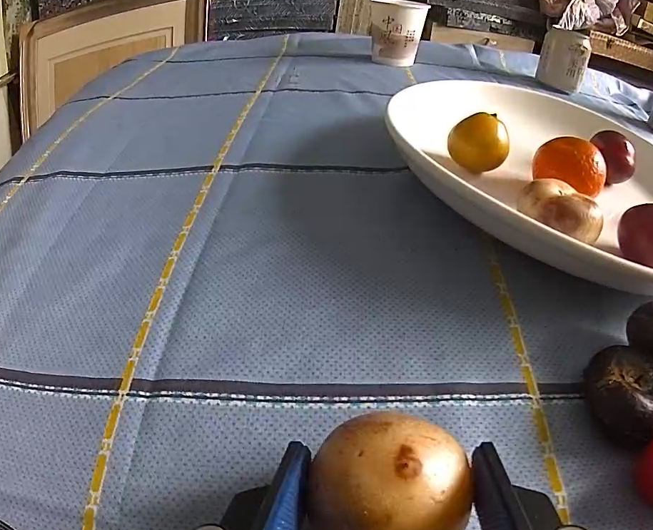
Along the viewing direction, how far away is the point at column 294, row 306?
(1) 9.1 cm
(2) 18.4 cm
2
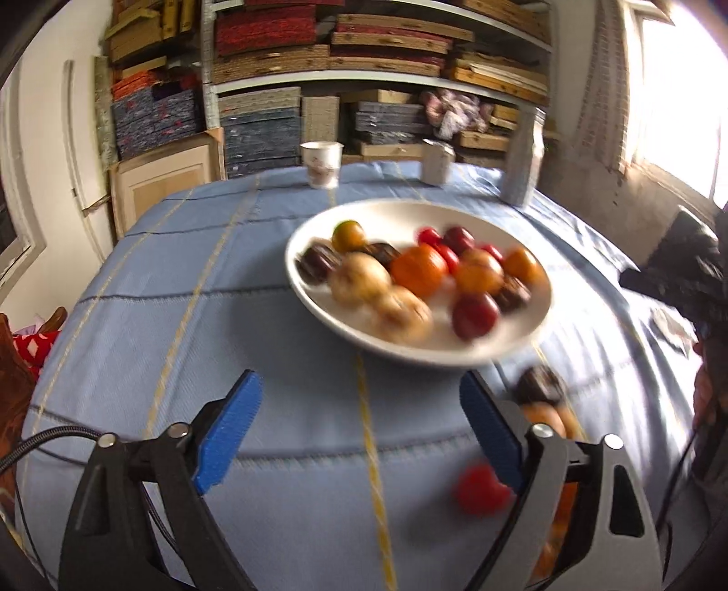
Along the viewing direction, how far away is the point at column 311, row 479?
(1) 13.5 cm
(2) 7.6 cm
1
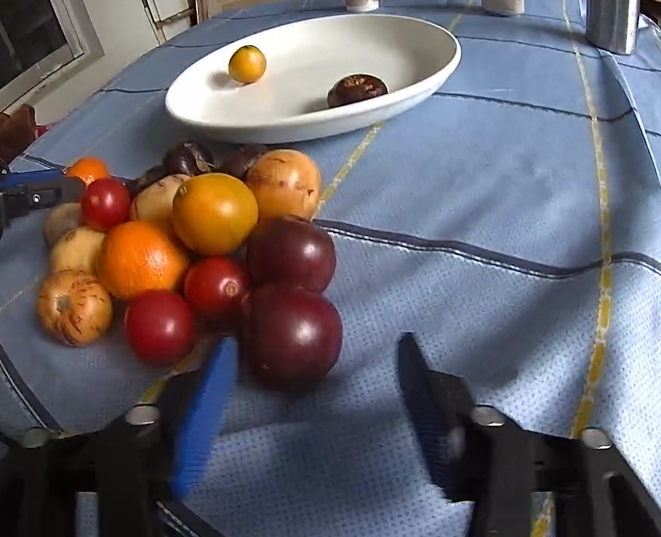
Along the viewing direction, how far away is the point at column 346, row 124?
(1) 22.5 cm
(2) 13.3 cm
1
